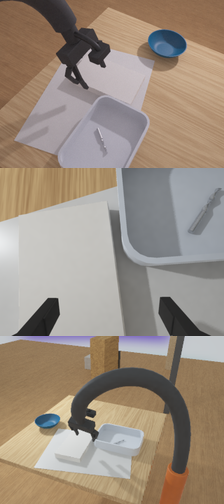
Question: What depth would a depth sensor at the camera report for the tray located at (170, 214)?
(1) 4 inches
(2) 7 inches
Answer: (2)

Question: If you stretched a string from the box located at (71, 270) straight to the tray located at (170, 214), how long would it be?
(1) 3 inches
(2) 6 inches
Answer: (2)

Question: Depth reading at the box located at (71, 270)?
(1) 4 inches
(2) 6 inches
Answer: (2)

